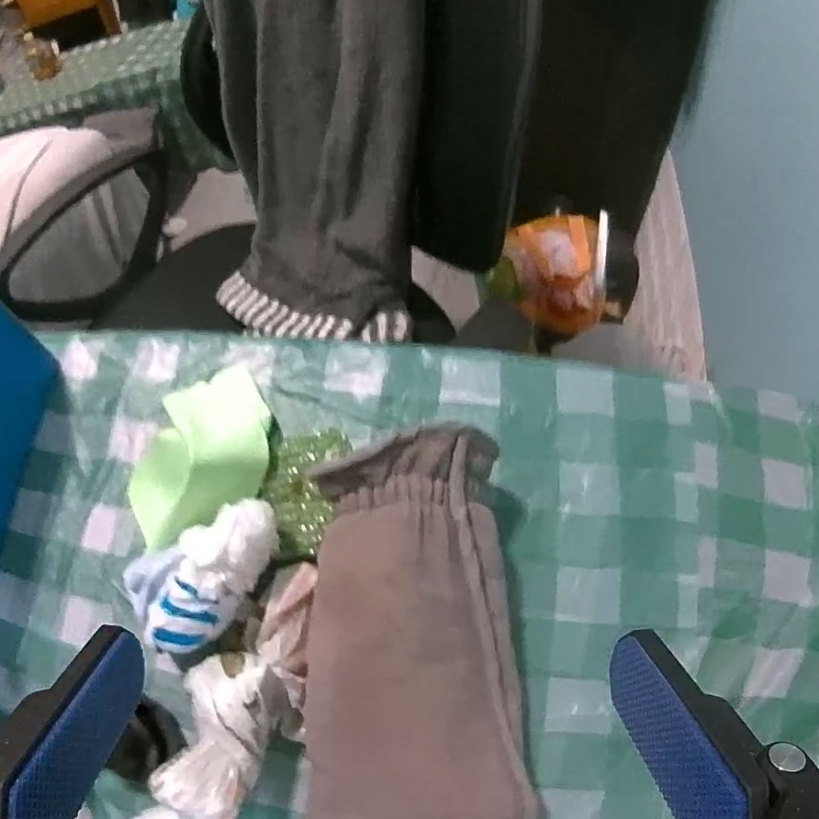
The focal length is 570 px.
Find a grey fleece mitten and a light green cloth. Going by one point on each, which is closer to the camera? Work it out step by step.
Grey fleece mitten: pixel (411, 712), depth ≈ 22.9 cm
Light green cloth: pixel (203, 464), depth ≈ 27.4 cm
Comparison: 22.9 < 27.4
Closer: grey fleece mitten
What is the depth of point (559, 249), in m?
0.80
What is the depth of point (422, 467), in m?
0.25
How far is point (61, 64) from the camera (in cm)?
134.7
